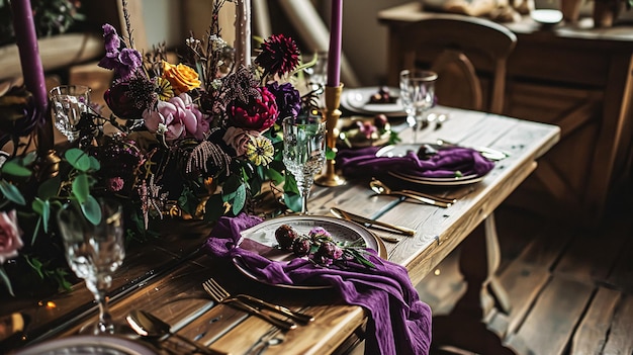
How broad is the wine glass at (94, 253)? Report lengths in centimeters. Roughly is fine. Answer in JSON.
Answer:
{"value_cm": 9}
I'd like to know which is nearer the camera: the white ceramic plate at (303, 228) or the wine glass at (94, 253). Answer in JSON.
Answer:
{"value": "wine glass"}
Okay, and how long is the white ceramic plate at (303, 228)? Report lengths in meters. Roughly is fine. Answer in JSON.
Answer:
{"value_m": 0.25}
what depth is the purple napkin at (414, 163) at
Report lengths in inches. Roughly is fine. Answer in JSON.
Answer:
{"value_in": 79}
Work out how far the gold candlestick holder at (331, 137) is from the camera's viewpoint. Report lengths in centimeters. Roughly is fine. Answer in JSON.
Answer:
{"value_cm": 200}
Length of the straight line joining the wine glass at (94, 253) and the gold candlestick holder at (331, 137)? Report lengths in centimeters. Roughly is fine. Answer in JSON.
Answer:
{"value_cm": 69}
